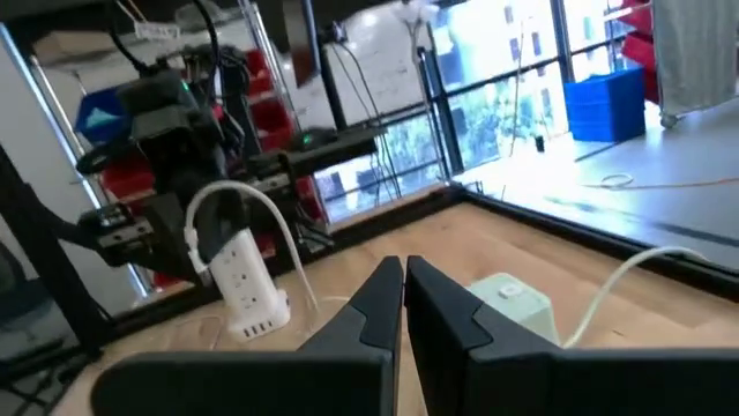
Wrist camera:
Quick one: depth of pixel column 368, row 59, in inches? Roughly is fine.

around 117 inches

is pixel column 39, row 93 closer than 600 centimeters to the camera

yes

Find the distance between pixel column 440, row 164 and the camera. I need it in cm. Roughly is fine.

around 365 centimeters

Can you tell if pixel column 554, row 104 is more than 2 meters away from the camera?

yes

